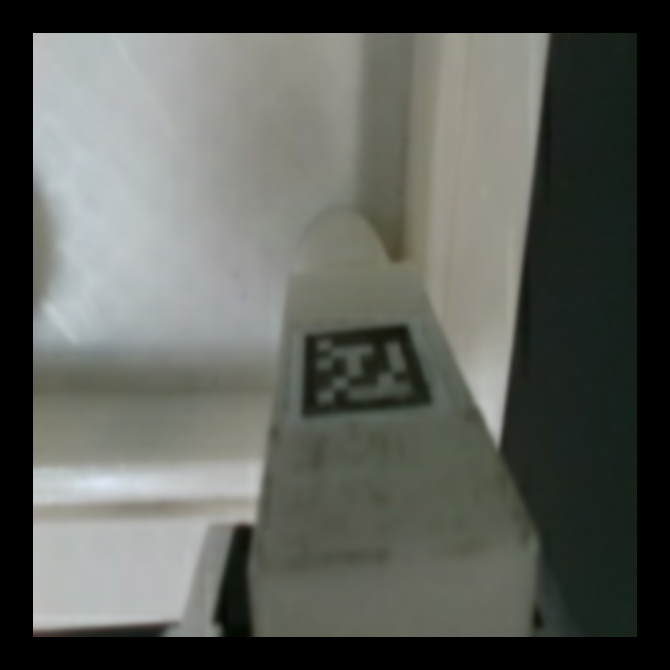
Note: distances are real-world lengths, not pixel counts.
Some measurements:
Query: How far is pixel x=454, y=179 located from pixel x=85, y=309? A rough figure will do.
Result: roughly 4 inches
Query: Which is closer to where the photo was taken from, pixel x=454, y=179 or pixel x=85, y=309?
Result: pixel x=454, y=179
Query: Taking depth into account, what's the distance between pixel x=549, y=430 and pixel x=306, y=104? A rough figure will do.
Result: roughly 4 inches
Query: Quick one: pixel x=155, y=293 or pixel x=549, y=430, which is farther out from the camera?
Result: pixel x=549, y=430
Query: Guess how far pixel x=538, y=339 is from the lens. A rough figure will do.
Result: roughly 6 inches
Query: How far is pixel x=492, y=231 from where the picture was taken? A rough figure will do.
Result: roughly 5 inches
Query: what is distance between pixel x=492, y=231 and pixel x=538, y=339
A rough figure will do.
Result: roughly 2 inches
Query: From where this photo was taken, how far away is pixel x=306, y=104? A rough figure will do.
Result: roughly 5 inches
